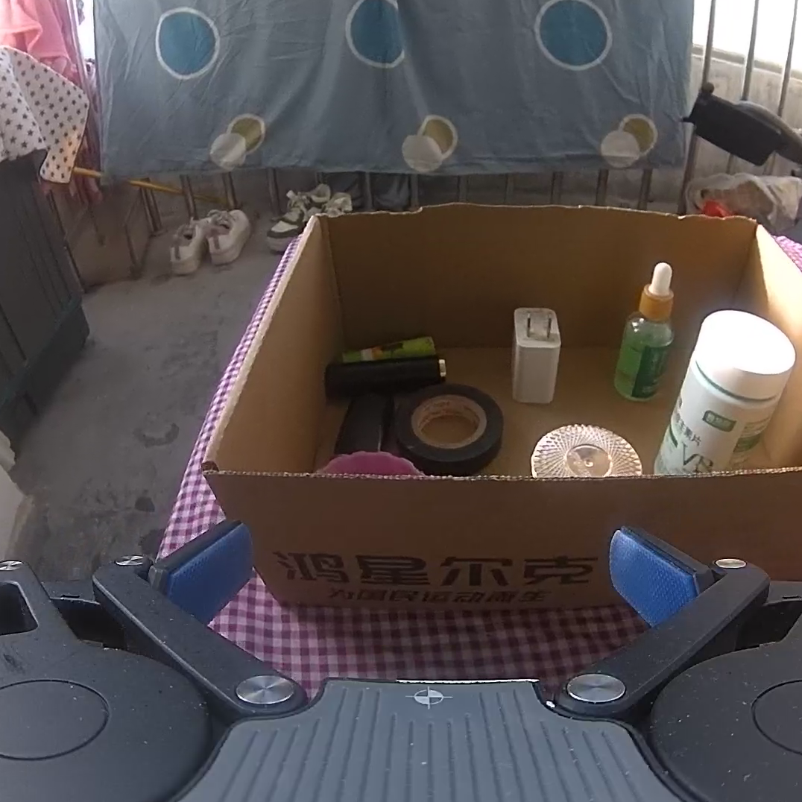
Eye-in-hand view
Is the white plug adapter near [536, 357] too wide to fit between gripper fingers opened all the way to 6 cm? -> no
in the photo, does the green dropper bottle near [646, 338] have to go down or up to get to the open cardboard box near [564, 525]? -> down
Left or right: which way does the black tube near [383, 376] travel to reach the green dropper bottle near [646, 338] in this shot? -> right
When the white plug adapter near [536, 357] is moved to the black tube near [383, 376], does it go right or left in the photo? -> left
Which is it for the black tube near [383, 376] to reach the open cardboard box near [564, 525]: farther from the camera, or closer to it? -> closer
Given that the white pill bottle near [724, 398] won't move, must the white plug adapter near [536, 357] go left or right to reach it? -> right
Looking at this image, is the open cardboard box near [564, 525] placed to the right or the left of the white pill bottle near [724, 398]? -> left
